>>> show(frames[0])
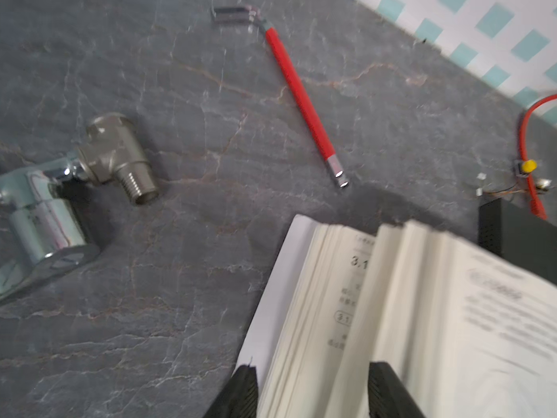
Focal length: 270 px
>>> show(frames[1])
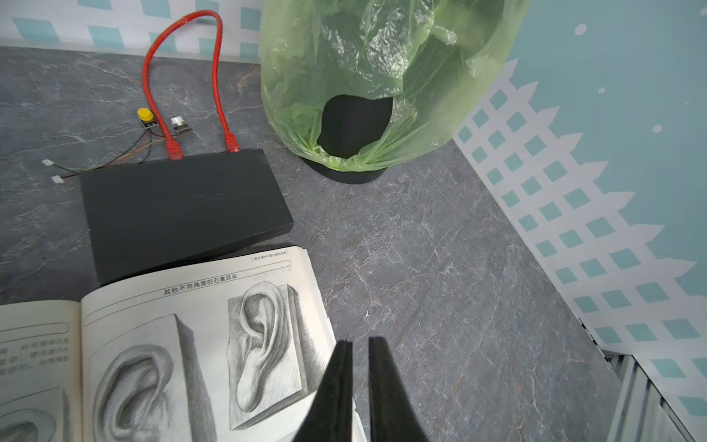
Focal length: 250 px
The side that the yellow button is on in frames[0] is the right.
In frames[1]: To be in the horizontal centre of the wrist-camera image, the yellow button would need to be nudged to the right.
